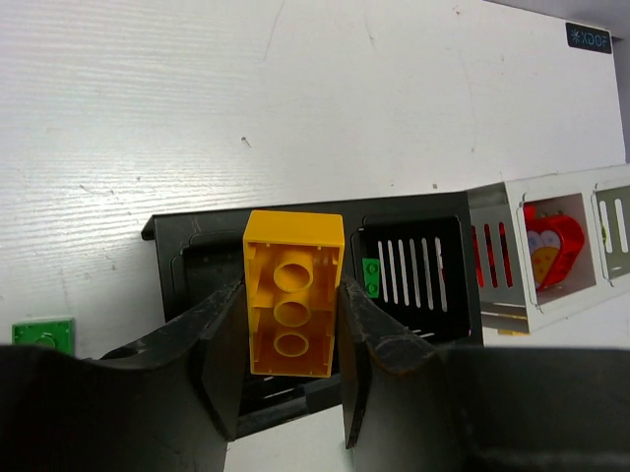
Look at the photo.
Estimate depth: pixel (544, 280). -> 30.3 centimetres.
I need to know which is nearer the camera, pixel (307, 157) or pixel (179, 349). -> Pixel (179, 349).
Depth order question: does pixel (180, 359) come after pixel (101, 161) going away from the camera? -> No.
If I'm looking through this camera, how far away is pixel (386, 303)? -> 31.4 centimetres.
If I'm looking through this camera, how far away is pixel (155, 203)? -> 28.7 centimetres.
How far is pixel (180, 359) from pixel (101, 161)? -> 25.1 centimetres.
